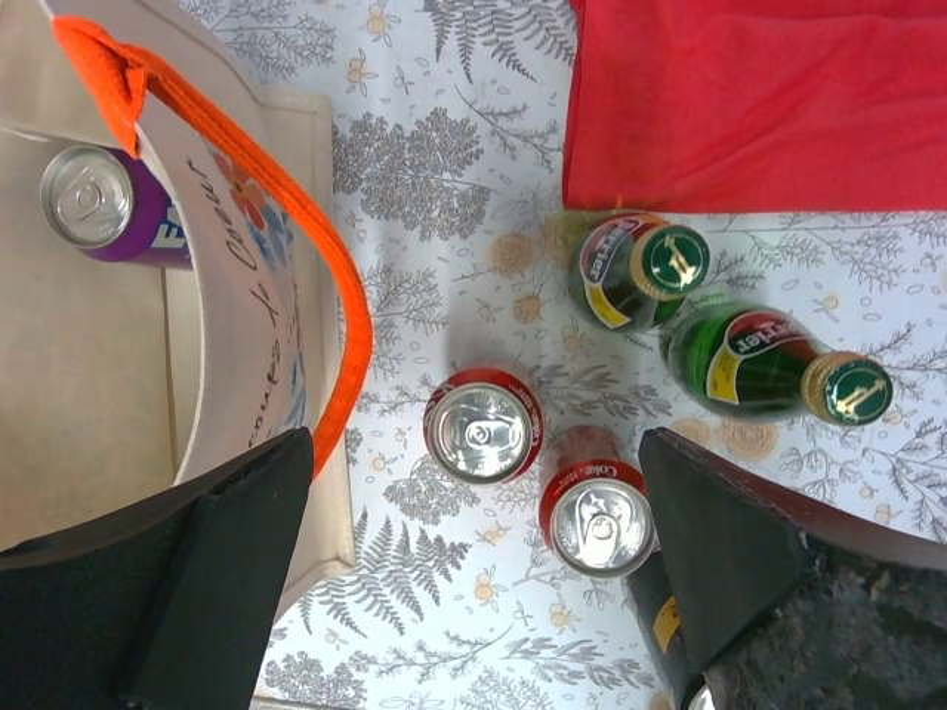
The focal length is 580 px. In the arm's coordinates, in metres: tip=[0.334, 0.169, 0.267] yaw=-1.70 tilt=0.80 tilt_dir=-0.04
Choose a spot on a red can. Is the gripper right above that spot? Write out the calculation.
Red can: at (481, 414)
Where the gripper would land: (508, 372)
Offset right in the picture ≈ -0.013 m
Offset up in the picture ≈ -0.021 m
Picture right, in the arm's axes = (cos(yaw), sin(yaw)) = (cos(-1.70), sin(-1.70)) = (-0.129, -0.992)
Picture up, in the arm's axes = (-sin(yaw), cos(yaw)) = (0.992, -0.129)
Move = offset right × picture right + offset up × picture up = -0.013 × (-0.129, -0.992) + (-0.021) × (0.992, -0.129) = (-0.019, 0.016) m
New position = tip + move = (0.334, 0.169) + (-0.019, 0.016) = (0.315, 0.185) m
Distance to move = √((-0.019)² + 0.016²) = 0.025 m
Lined up (within 0.02 m)? 0.025 ≥ 0.02, so no
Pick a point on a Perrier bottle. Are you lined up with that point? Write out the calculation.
Perrier bottle: at (742, 358)
Where the gripper would land: (508, 372)
Offset right in the picture ≈ 0.112 m
Offset up in the picture ≈ 0.009 m
Picture right, in the arm's axes = (cos(yaw), sin(yaw)) = (cos(-1.70), sin(-1.70)) = (-0.129, -0.992)
Picture up, in the arm's axes = (-sin(yaw), cos(yaw)) = (0.992, -0.129)
Move = offset right × picture right + offset up × picture up = 0.112 × (-0.129, -0.992) + 0.009 × (0.992, -0.129) = (-0.006, -0.112) m
New position = tip + move = (0.334, 0.169) + (-0.006, -0.112) = (0.328, 0.057) m
Distance to move = √((-0.006)² + (-0.112)²) = 0.112 m
Lined up (within 0.02 m)? 0.112 ≥ 0.02, so no
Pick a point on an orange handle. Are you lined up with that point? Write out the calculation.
Orange handle: at (120, 73)
Where the gripper would land: (508, 372)
Offset right in the picture ≈ -0.111 m
Offset up in the picture ≈ 0.105 m
Picture right, in the arm's axes = (cos(yaw), sin(yaw)) = (cos(-1.70), sin(-1.70)) = (-0.129, -0.992)
Picture up, in the arm's axes = (-sin(yaw), cos(yaw)) = (0.992, -0.129)
Move = offset right × picture right + offset up × picture up = -0.111 × (-0.129, -0.992) + 0.105 × (0.992, -0.129) = (0.118, 0.097) m
New position = tip + move = (0.334, 0.169) + (0.118, 0.097) = (0.452, 0.266) m
Distance to move = √(0.118² + 0.097²) = 0.153 m
Lined up (within 0.02 m)? 0.153 ≥ 0.02, so no
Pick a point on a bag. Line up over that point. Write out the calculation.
Bag: at (244, 346)
Where the gripper would land: (508, 372)
Offset right in the picture ≈ -0.092 m
Offset up in the picture ≈ 0.019 m
Picture right, in the arm's axes = (cos(yaw), sin(yaw)) = (cos(-1.70), sin(-1.70)) = (-0.129, -0.992)
Picture up, in the arm's axes = (-sin(yaw), cos(yaw)) = (0.992, -0.129)
Move = offset right × picture right + offset up × picture up = -0.092 × (-0.129, -0.992) + 0.019 × (0.992, -0.129) = (0.031, 0.089) m
New position = tip + move = (0.334, 0.169) + (0.031, 0.089) = (0.365, 0.258) m
Distance to move = √(0.031² + 0.089²) = 0.094 m
Lined up already (within 0.02 m)? 0.094 ≥ 0.02, so no
